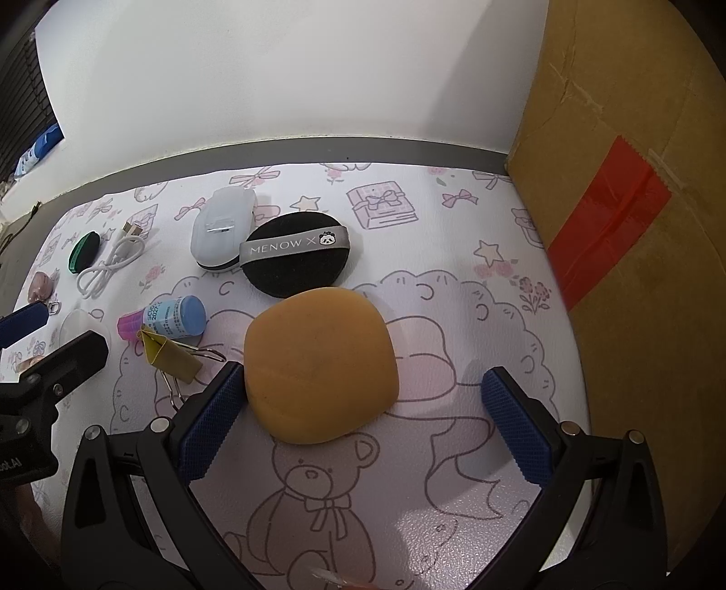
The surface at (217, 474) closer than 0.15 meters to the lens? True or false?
true
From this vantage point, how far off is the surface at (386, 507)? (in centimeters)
Roughly 8.4 centimeters from the viewpoint.
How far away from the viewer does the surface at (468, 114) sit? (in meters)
0.195 meters from the camera.
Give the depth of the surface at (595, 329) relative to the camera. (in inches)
Estimated at 4.1 inches.
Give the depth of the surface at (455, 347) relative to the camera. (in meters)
Close to 0.121 meters.
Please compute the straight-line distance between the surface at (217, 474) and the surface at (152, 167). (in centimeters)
Roughly 29.5 centimeters in a straight line.
